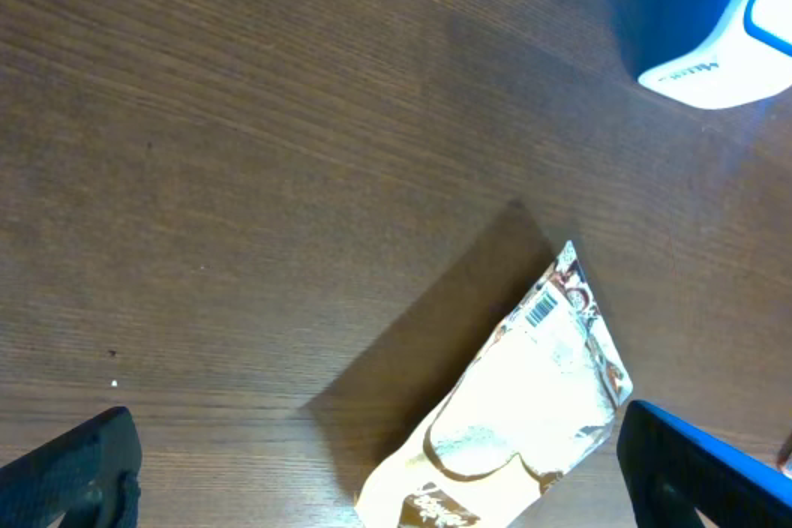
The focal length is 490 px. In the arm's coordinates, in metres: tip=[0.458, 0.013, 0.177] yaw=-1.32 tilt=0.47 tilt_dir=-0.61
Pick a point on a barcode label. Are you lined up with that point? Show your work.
Barcode label: pixel (546, 305)
Where the gripper would land: (258, 268)
Gap right in the image ≈ 0.183 m
Gap up in the image ≈ -0.031 m
Image right, in the arm's axes = (cos(yaw), sin(yaw)) = (cos(-1.32), sin(-1.32)) = (0.248, -0.969)
Image up, in the arm's axes = (-sin(yaw), cos(yaw)) = (0.969, 0.248)
Move = gap right × image right + gap up × image up = 0.183 × (0.248, -0.969) + (-0.031) × (0.969, 0.248) = (0.015, -0.185) m
Goal = tip + move = (0.458, 0.013) + (0.015, -0.185) = (0.473, -0.172) m
Distance to move = √(0.015² + (-0.185)²) = 0.186 m
Lined up (within 0.02 m)? 0.186 ≥ 0.02, so no
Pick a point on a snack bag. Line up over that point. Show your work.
Snack bag: pixel (522, 420)
Where the gripper would land: (258, 268)
Gap right in the image ≈ 0.165 m
Gap up in the image ≈ -0.107 m
Image right, in the arm's axes = (cos(yaw), sin(yaw)) = (cos(-1.32), sin(-1.32)) = (0.248, -0.969)
Image up, in the arm's axes = (-sin(yaw), cos(yaw)) = (0.969, 0.248)
Move = gap right × image right + gap up × image up = 0.165 × (0.248, -0.969) + (-0.107) × (0.969, 0.248) = (-0.063, -0.186) m
Goal = tip + move = (0.458, 0.013) + (-0.063, -0.186) = (0.395, -0.173) m
Distance to move = √((-0.063)² + (-0.186)²) = 0.196 m
Lined up before moving (within 0.02 m)? 0.196 ≥ 0.02, so no
